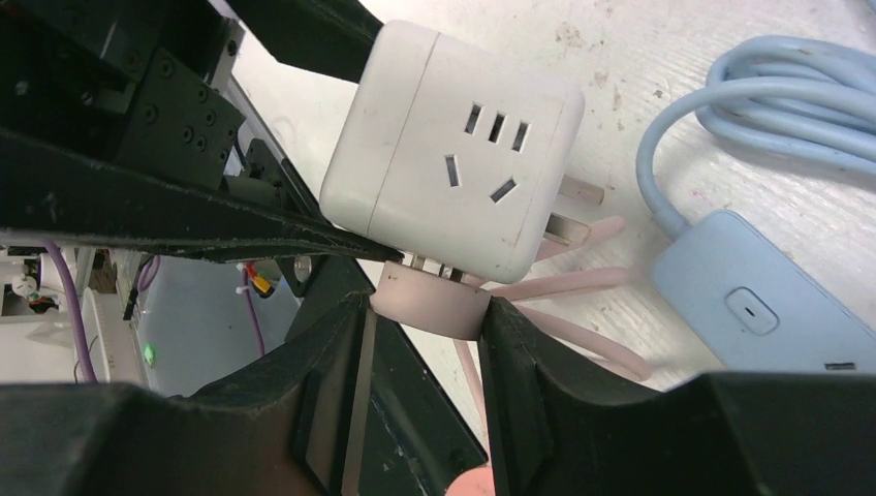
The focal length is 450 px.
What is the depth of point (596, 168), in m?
0.24
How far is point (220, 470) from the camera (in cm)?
4.9
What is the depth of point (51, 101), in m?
0.12
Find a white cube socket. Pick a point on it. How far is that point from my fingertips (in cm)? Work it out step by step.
Where the fingertips would meet: pixel (425, 302), depth ≈ 14.9 cm
White cube socket: pixel (448, 165), depth ≈ 11.0 cm
Ahead = object depth - fingertip depth = 11.0 - 14.9 = -3.9 cm
Right of the fingertips ≈ 0.6 cm
Down from the fingertips ≈ -3.8 cm
Distance = √(ahead² + right² + down²) = √((-3.9)² + 0.6² + (-3.8)²) = 5.5 cm
